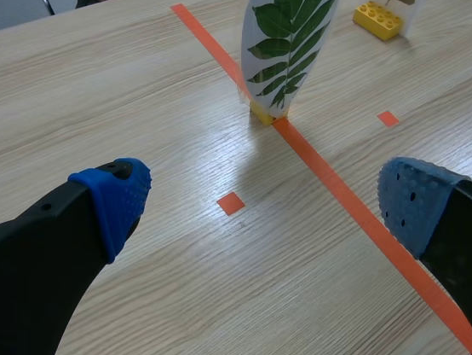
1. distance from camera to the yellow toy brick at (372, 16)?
~48.1 centimetres
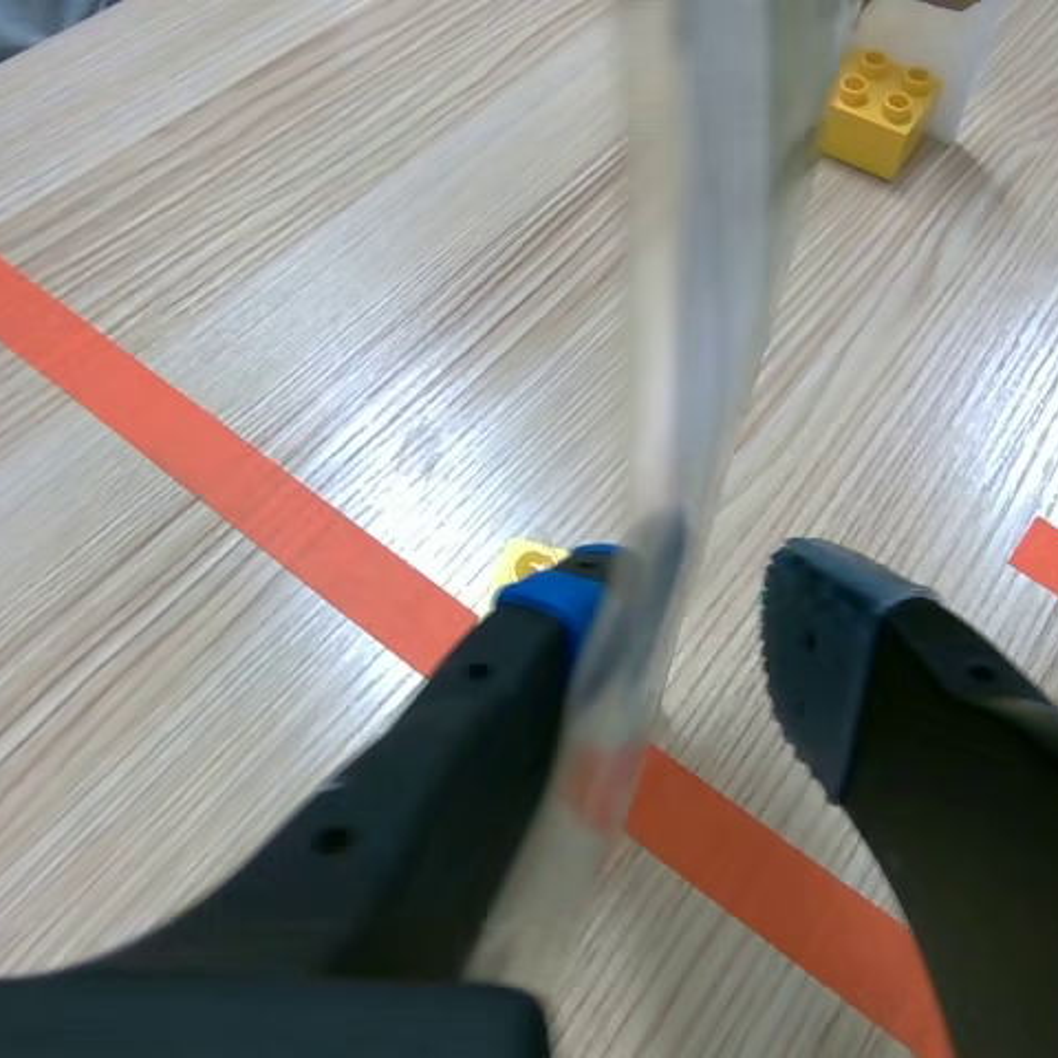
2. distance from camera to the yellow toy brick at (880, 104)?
~29.8 centimetres
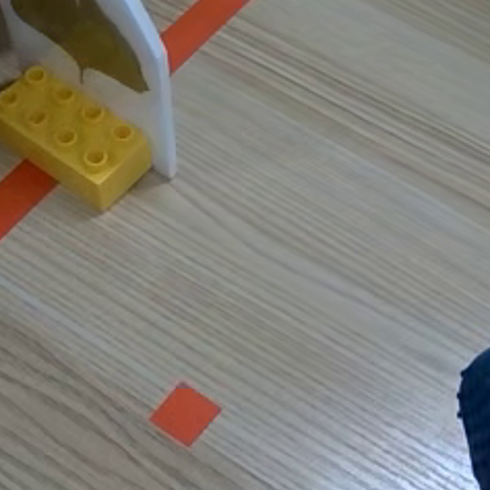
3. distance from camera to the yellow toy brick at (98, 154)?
~33.1 centimetres
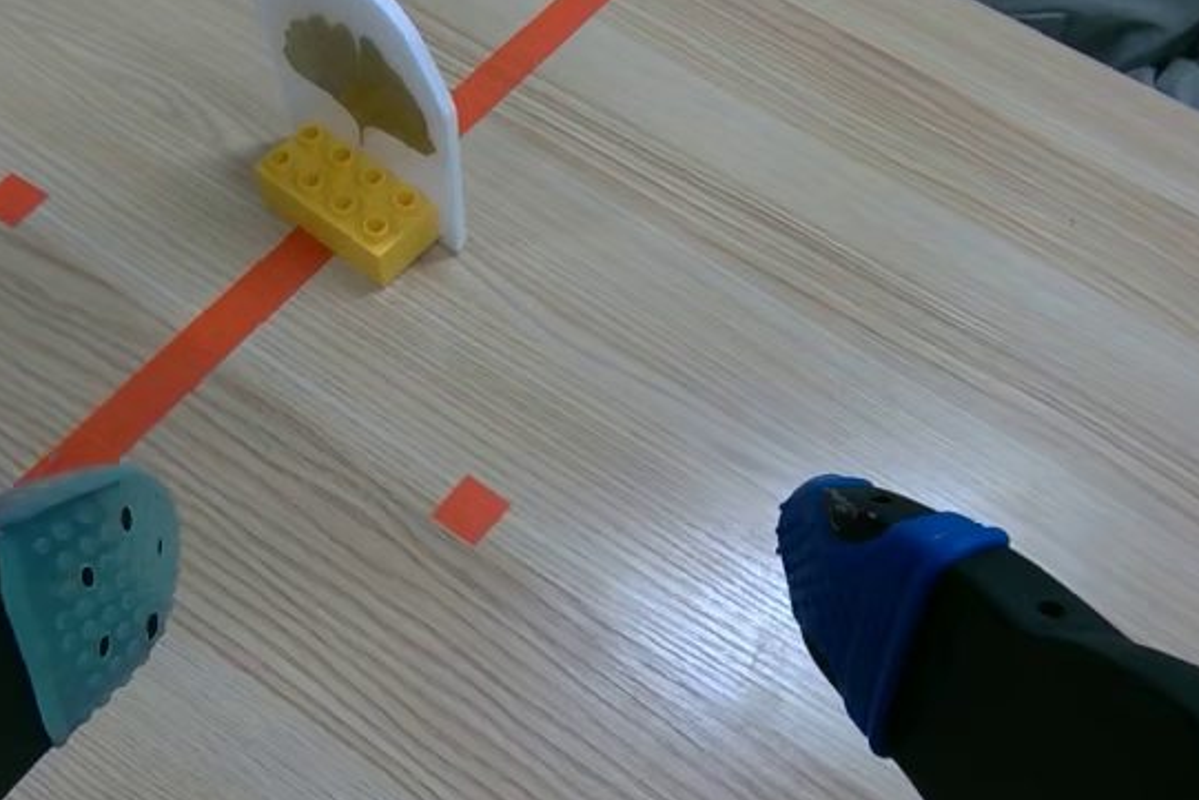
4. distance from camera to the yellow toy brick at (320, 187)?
~32.2 centimetres
